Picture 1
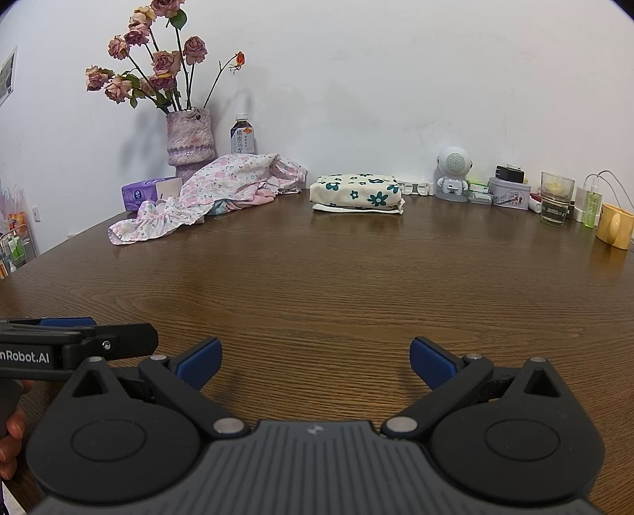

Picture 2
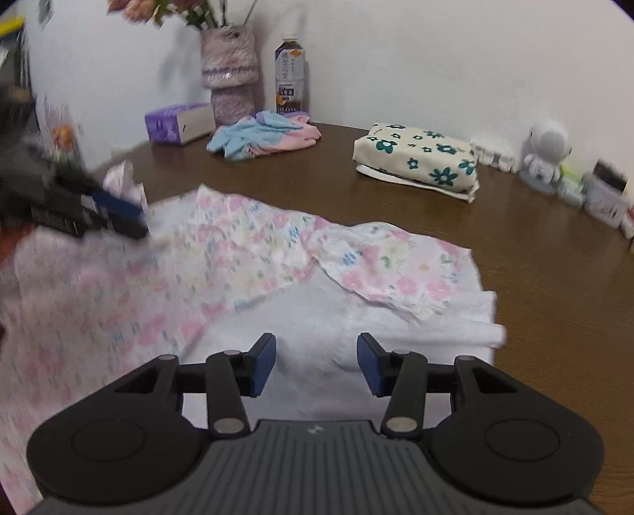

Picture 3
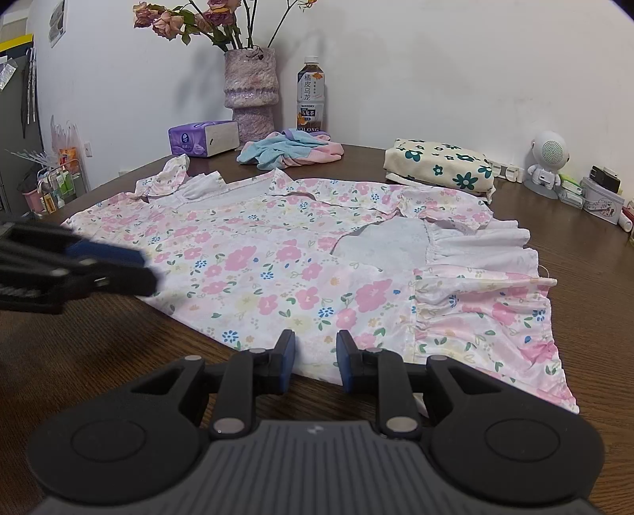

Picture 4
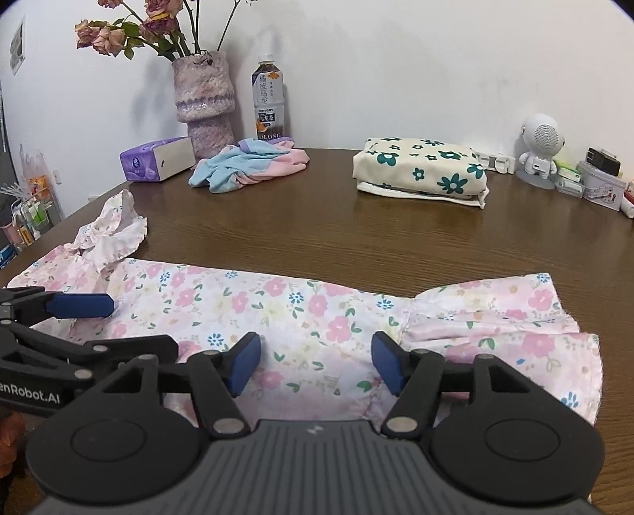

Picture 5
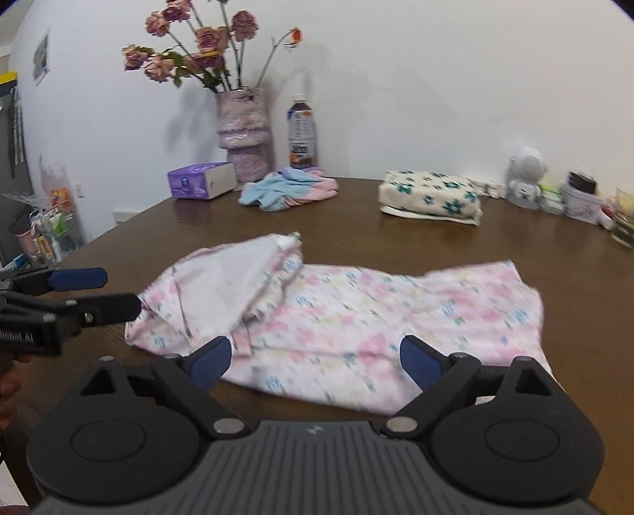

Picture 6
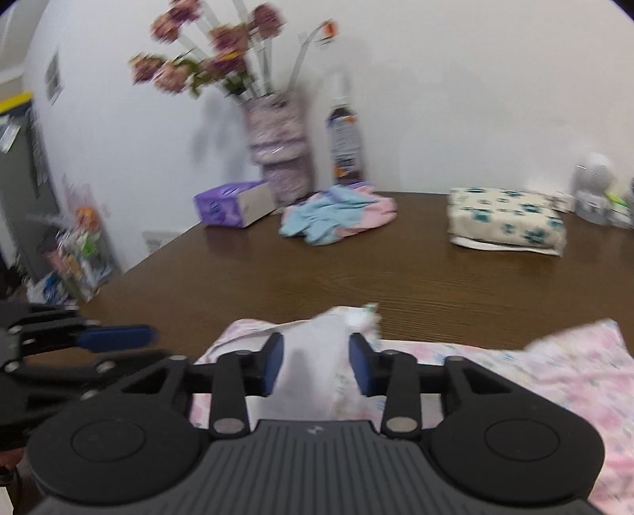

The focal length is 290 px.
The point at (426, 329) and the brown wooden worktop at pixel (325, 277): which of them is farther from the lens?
brown wooden worktop at pixel (325, 277)
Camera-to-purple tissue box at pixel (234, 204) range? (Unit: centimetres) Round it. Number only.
52
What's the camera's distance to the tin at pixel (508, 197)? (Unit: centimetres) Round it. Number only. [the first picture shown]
60
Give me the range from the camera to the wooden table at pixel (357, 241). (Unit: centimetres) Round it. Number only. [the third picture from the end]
26
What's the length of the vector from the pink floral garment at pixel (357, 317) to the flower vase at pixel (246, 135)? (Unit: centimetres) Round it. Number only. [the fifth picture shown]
58
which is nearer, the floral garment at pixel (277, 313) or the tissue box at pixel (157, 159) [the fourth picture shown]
floral garment
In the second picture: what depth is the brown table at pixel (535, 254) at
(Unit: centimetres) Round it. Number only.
27
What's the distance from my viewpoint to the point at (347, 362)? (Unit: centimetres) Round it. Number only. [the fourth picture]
15
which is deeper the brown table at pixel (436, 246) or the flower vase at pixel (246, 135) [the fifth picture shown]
flower vase
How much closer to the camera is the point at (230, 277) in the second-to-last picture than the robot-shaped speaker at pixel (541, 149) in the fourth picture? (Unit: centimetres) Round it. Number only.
11
